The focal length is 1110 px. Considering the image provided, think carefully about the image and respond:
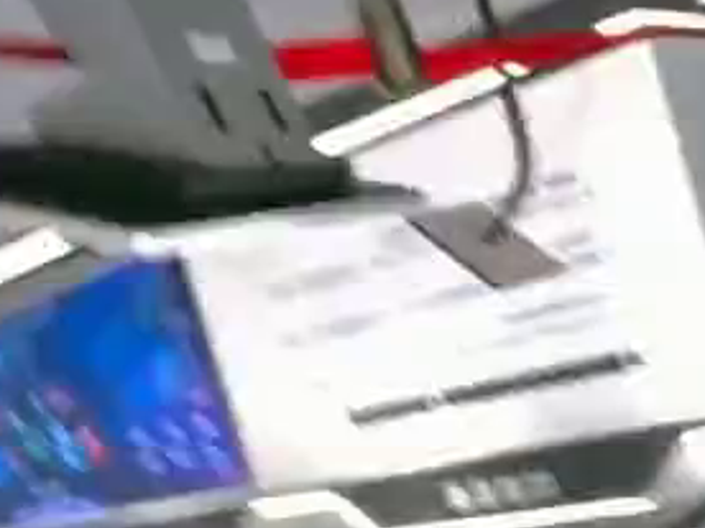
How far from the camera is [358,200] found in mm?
1236

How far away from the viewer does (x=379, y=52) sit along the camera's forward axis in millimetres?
1366

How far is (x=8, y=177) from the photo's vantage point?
1073 mm

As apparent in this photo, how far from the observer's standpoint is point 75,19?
106.4 centimetres
